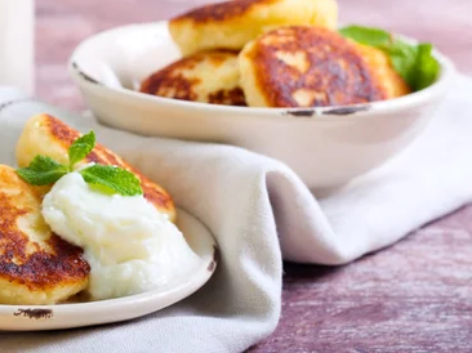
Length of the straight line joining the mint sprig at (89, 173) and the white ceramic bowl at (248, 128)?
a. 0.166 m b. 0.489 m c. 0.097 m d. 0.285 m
c

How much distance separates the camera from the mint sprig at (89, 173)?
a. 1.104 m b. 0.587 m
b

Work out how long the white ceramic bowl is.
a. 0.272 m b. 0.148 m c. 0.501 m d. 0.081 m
b

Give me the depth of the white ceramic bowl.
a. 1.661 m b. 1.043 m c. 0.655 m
c

